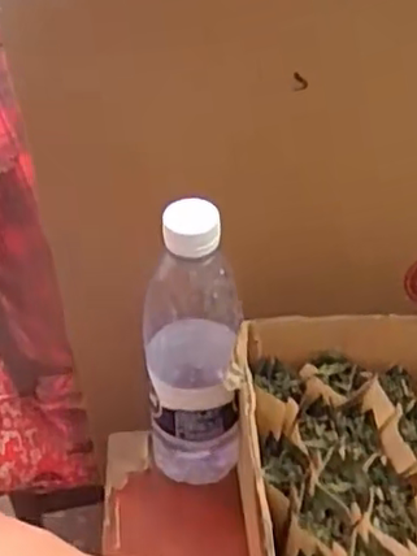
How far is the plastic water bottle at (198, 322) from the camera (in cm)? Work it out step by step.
Edge pixels: (193, 197), (193, 484)
Real size ≈ 18.4 cm
Size in the image = 484 - 197 = 287 px
Focal length ≈ 770 px
Depth = focal length · real size / size in the image = 770 · 18.4 / 287 = 49.4 cm
